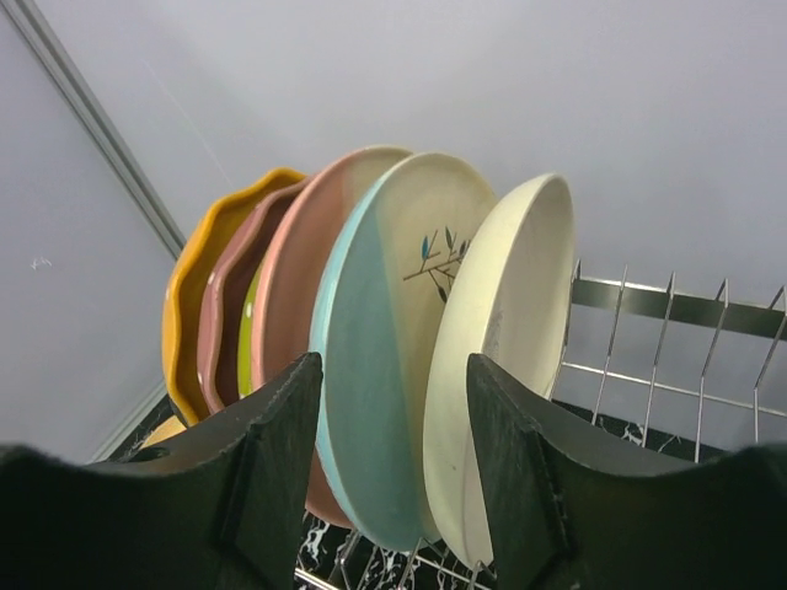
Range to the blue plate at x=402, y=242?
22.9 centimetres

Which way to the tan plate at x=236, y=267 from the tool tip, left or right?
left

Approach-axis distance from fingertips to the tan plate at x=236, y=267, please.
8.1 centimetres

